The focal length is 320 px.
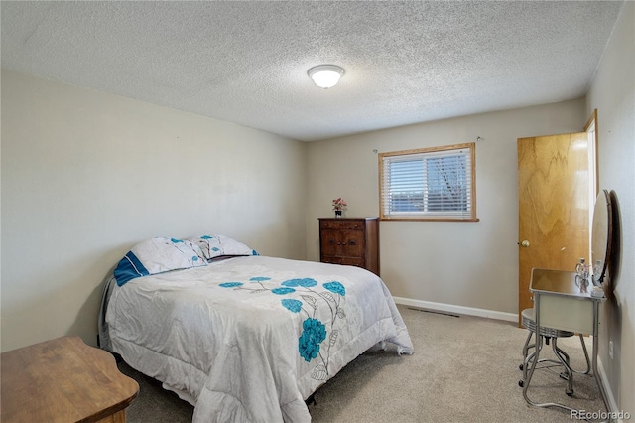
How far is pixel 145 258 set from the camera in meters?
2.78

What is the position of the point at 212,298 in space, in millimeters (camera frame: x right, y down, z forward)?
(-664, 551, 2049)

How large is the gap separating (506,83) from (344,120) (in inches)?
68.8

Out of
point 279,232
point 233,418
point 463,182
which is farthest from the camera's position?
point 279,232

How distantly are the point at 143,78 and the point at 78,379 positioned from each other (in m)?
2.35

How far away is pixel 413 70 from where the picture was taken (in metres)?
2.53

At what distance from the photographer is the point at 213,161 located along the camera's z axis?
12.6ft

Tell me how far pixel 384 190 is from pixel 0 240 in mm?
3944

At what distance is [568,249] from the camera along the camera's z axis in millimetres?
3131

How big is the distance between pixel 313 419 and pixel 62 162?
274 cm

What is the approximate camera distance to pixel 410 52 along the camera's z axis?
2234mm

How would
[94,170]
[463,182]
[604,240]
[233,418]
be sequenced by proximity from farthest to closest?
[463,182]
[94,170]
[604,240]
[233,418]

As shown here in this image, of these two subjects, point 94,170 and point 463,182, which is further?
point 463,182

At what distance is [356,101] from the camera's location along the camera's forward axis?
3287mm

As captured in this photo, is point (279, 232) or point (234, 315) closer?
point (234, 315)

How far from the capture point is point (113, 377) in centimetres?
108

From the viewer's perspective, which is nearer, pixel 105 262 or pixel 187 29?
pixel 187 29

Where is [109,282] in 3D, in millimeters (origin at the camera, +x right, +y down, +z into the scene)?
(-1802, 615, 2799)

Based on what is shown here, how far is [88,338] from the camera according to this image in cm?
278

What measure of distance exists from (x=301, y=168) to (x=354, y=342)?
3.30 m

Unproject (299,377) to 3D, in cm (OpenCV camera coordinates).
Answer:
(-11, 97, 188)

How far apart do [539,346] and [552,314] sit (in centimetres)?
25

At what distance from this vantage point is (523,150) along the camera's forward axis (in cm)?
333
